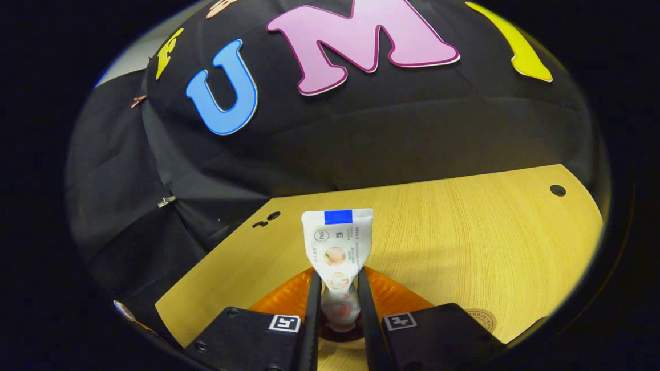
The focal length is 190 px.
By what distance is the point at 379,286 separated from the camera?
0.333ft

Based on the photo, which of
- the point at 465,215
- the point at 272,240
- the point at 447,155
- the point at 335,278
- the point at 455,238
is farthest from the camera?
the point at 272,240

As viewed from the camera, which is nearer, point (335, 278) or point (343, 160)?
point (335, 278)

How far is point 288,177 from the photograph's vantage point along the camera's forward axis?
0.59 metres

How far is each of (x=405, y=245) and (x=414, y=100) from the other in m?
0.33

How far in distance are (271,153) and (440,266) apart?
0.53 metres

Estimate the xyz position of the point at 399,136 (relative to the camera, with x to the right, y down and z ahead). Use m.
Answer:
(0.159, -0.129, 0.387)

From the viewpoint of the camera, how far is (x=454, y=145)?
1.148 feet

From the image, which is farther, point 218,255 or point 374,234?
point 218,255

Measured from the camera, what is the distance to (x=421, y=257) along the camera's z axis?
257 millimetres

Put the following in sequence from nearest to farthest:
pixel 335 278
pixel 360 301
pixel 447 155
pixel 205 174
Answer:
pixel 360 301
pixel 335 278
pixel 447 155
pixel 205 174

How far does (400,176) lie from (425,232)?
0.677ft

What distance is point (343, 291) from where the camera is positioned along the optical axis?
10.3 centimetres

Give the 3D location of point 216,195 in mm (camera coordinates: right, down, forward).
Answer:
(-513, 47, 716)

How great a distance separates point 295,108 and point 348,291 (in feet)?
1.42

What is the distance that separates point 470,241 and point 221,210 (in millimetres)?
920

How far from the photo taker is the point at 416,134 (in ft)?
1.21

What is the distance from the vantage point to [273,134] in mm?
475

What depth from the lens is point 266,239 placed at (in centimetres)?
49.7

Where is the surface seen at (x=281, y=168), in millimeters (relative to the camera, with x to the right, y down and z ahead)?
(-154, -62, 566)

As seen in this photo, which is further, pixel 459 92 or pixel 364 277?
pixel 459 92

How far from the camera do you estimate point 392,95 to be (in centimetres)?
32.6

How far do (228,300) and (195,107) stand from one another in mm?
664
